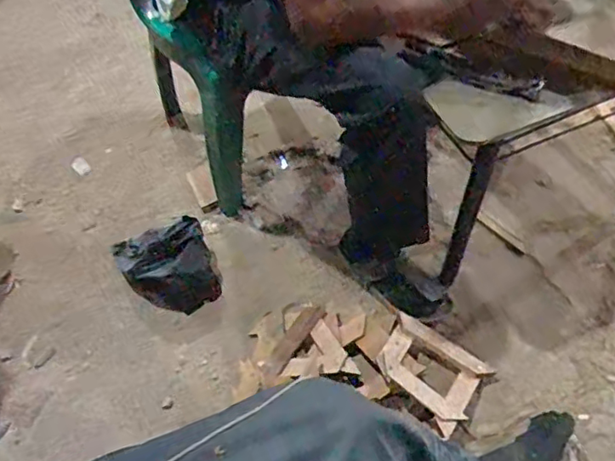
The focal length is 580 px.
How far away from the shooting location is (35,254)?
49.14 inches

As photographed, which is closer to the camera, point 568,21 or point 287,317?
point 568,21

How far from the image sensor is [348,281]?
1171 millimetres

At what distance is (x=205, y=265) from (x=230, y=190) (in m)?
0.24

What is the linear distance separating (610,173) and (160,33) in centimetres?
99.4

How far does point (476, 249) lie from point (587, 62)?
44.9 cm

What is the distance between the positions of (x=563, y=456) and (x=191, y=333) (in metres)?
0.68

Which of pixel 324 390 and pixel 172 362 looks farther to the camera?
pixel 172 362

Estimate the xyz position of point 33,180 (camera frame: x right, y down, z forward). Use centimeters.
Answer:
(-67.3, -12.2, 139.2)

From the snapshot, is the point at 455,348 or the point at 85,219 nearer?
the point at 455,348

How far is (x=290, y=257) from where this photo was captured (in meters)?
1.22

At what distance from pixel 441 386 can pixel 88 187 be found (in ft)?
3.01

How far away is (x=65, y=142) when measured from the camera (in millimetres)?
1463

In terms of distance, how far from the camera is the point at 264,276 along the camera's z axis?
119.6 cm

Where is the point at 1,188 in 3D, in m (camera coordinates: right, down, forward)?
(-0.753, -0.103, 1.389)

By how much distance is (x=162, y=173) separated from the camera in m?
1.41

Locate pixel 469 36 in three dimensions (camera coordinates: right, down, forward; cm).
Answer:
(25.6, -30.7, 93.1)

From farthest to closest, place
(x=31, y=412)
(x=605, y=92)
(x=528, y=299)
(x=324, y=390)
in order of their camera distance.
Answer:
(x=528, y=299)
(x=31, y=412)
(x=605, y=92)
(x=324, y=390)

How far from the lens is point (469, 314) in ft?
3.68

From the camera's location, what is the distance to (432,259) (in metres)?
1.15

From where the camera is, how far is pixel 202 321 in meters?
1.13

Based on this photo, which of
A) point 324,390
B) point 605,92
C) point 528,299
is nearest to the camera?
point 324,390

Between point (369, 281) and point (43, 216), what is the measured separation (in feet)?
2.51
